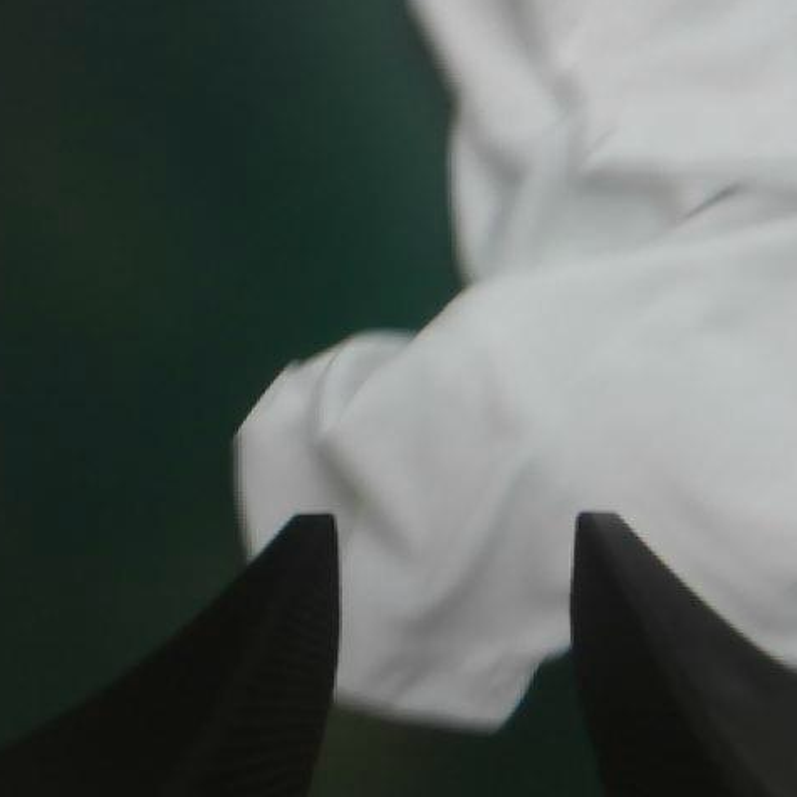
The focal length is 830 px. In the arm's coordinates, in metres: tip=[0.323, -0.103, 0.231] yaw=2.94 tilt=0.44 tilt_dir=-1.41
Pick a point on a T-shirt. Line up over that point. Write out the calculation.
T-shirt: pixel (646, 378)
Where the gripper would land: (539, 471)
Error right in the picture ≈ 0.035 m
Error up in the picture ≈ 0.030 m
Picture right, in the arm's axes = (cos(yaw), sin(yaw)) = (cos(2.94), sin(2.94)) = (-0.980, 0.200)
Picture up, in the arm's axes = (-sin(yaw), cos(yaw)) = (-0.200, -0.980)
Move = error right · picture right + error up · picture up = 0.035 · (-0.980, 0.200) + 0.030 · (-0.200, -0.980) = (-0.040, -0.022) m
New position = tip + move = (0.323, -0.103) + (-0.040, -0.022) = (0.283, -0.125) m
Distance to move = √((-0.040)² + (-0.022)²) = 0.046 m
Lined up before the move (within 0.02 m)? 0.046 ≥ 0.02, so no
